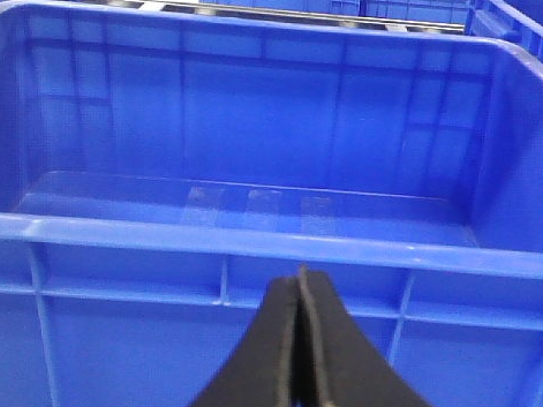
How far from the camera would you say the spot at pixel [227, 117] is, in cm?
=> ~51.0 cm
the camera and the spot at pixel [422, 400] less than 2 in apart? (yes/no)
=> No
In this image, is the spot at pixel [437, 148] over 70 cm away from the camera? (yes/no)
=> No
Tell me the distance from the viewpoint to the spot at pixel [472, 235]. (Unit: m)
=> ~0.504 m
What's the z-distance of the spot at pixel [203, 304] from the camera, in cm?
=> ~21.9 cm
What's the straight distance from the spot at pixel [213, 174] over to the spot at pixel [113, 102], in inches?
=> ~4.4 in
